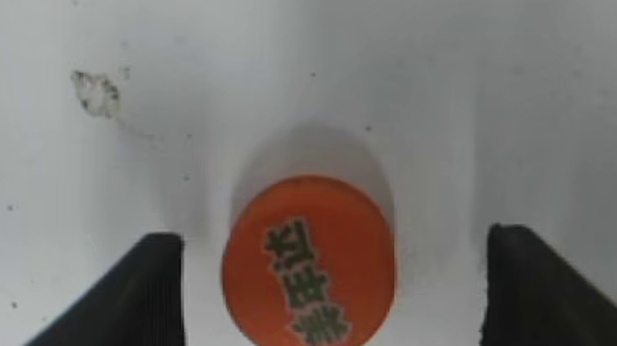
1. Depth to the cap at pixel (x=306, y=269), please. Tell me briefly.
The camera sees the cap at pixel (x=306, y=269) at a depth of 12cm.
